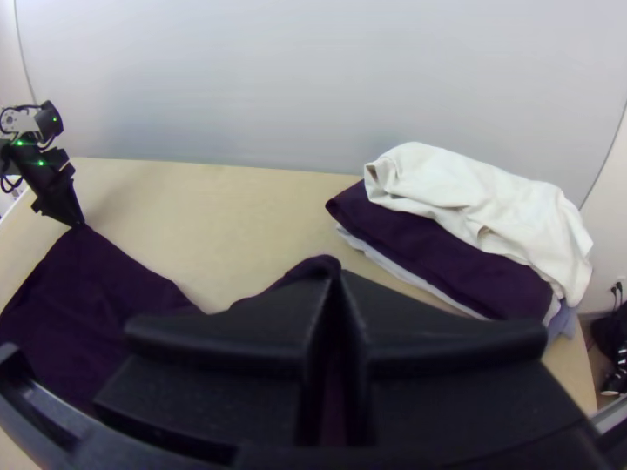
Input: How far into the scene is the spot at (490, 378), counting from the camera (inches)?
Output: About 1.5 inches
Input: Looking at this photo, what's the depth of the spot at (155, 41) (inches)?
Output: About 19.8 inches
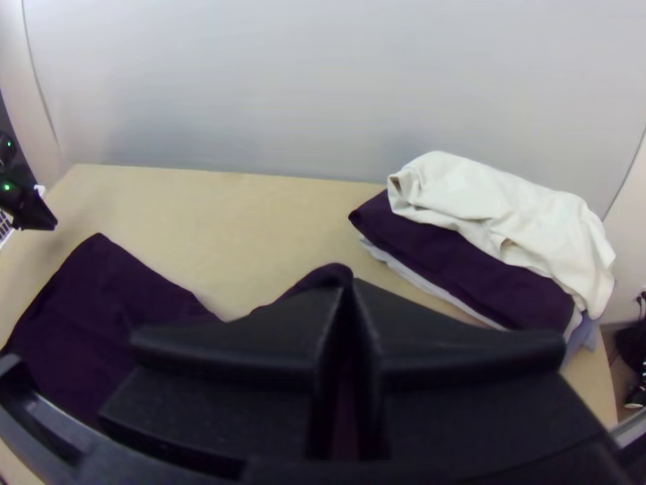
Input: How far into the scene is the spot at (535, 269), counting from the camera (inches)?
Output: About 10.6 inches
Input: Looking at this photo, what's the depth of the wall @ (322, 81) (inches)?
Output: About 21.0 inches
